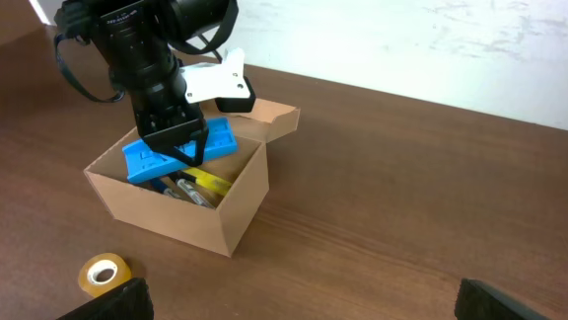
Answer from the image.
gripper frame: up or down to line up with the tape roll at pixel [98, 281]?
down

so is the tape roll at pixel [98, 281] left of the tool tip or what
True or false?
true

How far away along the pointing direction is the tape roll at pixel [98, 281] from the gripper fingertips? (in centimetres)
24 centimetres

